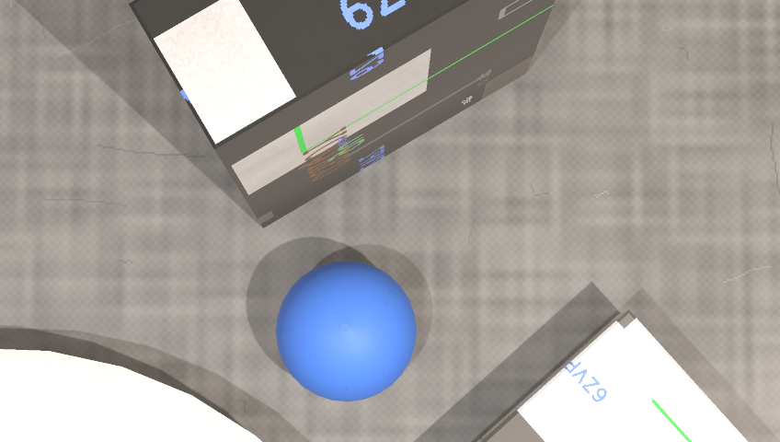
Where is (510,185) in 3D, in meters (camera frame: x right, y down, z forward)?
(0.036, -0.010, 0.602)

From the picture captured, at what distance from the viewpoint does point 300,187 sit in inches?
22.07

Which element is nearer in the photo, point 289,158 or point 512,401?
point 289,158

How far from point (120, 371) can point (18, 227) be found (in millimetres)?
60

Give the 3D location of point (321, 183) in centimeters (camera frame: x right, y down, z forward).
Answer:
(-1.9, -1.1, 57.8)

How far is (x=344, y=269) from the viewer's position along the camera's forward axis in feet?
1.863

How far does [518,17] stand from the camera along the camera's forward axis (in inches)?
19.46

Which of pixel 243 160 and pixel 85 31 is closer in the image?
pixel 243 160

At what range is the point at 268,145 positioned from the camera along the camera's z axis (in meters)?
0.464

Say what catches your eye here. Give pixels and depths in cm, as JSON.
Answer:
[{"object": "ball", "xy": [346, 331], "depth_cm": 55.7}]

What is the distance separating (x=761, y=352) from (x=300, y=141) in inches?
7.13

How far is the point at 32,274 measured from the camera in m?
0.599

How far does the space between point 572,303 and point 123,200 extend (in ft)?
0.444

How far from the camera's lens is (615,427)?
0.566m

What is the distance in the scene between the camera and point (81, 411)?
57.6cm

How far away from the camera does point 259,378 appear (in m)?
0.596

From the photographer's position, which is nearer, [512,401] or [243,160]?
[243,160]

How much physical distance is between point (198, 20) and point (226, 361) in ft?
0.605
